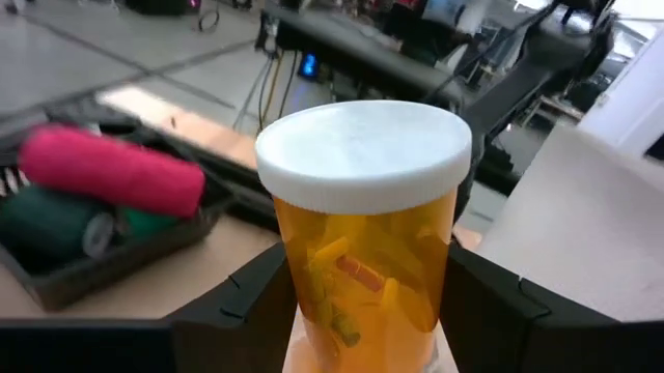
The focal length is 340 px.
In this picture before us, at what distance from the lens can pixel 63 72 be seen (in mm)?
2085

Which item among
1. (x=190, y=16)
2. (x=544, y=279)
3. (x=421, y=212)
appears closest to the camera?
(x=421, y=212)

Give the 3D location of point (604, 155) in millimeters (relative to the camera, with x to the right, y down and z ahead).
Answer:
(160, -20, 197)

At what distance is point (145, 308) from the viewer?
0.786ft

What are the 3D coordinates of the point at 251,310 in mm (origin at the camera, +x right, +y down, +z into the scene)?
(-15, 22, 61)

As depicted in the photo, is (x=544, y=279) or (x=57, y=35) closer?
(x=544, y=279)

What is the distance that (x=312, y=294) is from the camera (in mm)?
81

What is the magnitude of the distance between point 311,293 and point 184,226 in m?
0.21

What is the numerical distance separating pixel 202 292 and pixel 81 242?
92mm

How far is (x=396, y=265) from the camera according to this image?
0.238ft

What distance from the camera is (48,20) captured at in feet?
8.48

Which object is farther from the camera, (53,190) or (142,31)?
(142,31)

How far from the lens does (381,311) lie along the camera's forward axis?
7.8 cm

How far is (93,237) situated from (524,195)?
31.9 centimetres

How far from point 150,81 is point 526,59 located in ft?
8.73

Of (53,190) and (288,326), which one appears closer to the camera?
(288,326)

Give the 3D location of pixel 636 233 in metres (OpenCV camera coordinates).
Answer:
(0.147, 0.022, 0.163)

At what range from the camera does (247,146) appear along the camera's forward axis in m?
0.48

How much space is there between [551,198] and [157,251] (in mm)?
288

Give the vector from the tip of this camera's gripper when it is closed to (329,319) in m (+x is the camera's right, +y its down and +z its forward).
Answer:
(-0.012, 0.013, -0.027)

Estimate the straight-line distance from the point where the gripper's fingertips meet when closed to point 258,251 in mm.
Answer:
238

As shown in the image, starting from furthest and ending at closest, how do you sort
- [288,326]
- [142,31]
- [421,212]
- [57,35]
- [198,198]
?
1. [142,31]
2. [57,35]
3. [198,198]
4. [288,326]
5. [421,212]

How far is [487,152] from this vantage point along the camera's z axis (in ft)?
2.21

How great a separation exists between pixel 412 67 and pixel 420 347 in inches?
29.47

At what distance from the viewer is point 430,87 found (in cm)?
67.4

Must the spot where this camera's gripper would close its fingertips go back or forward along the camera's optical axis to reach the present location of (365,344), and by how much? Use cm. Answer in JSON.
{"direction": "back", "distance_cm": 2.7}

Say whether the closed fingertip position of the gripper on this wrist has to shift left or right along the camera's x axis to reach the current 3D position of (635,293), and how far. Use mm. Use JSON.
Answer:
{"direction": "right", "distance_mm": 129}
